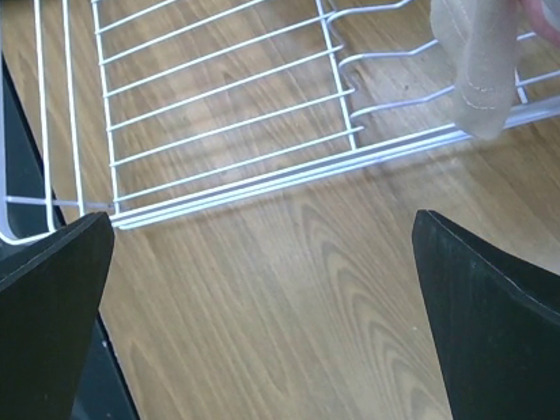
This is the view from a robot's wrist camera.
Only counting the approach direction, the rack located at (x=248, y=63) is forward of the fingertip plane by 24 cm.
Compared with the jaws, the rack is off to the left.
